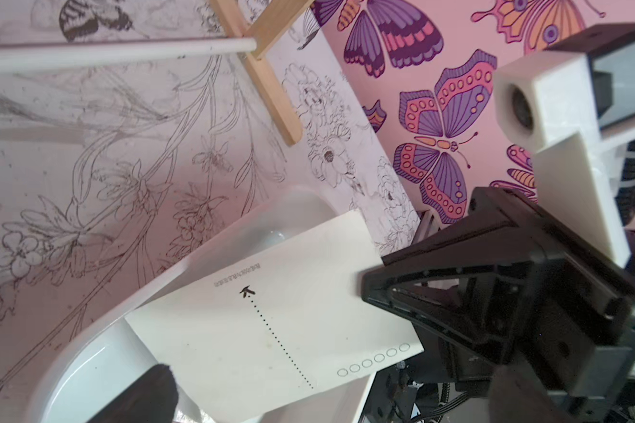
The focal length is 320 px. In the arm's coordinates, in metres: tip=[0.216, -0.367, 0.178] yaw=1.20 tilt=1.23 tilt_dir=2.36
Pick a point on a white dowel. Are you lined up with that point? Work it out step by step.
White dowel: pixel (41, 59)
Where the gripper would land if lowered straight down: (120, 404)
Gap right in the image ≈ -0.110 m
Gap up in the image ≈ 0.171 m
Image right, in the arm's axes = (cos(yaw), sin(yaw)) = (cos(1.20), sin(1.20)) = (0.362, 0.932)
Image up, in the arm's axes = (-sin(yaw), cos(yaw)) = (-0.932, 0.362)
Move = gap right × image right + gap up × image up = -0.110 × (0.362, 0.932) + 0.171 × (-0.932, 0.362) = (-0.199, -0.041) m
Goal = tip + move = (0.216, -0.367) + (-0.199, -0.041) = (0.017, -0.408) m
Length of the move = √((-0.199)² + (-0.041)²) = 0.203 m
Lined up (within 0.02 m)? 0.203 ≥ 0.02, so no
